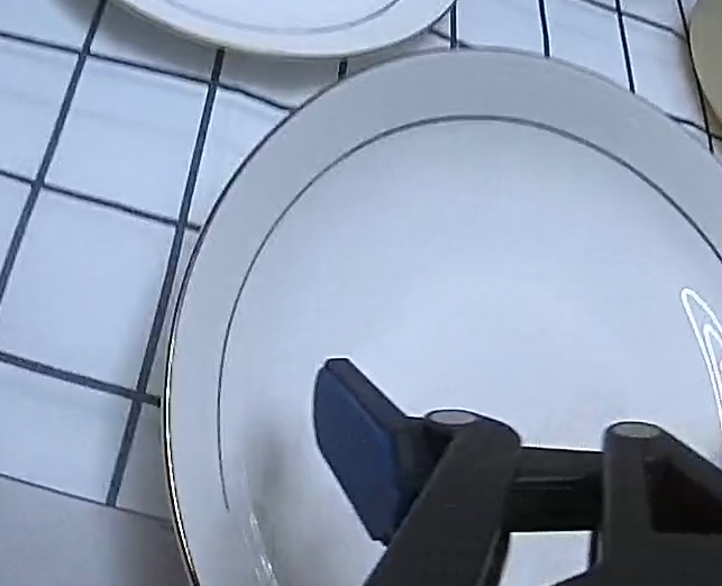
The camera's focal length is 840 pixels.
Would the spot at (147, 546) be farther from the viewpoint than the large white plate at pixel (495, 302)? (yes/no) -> no
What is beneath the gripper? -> A white plate.
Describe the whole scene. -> A large white plate with a thin ring near its rim fills much of the view, with a black and dark blue gripper in front of it. Part of another white plate is at the top, and a pale object is cut off at the top right corner. They rest on a white surface with a grid of dark lines.
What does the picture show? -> A dark gripper is held over a white plate with thin dark and gold-toned lines, on a white surface with a dark grid pattern.
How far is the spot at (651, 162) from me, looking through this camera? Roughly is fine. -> 25 cm
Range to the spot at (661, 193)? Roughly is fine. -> 25 cm
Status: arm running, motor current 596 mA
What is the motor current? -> The motor current is 596 mA.
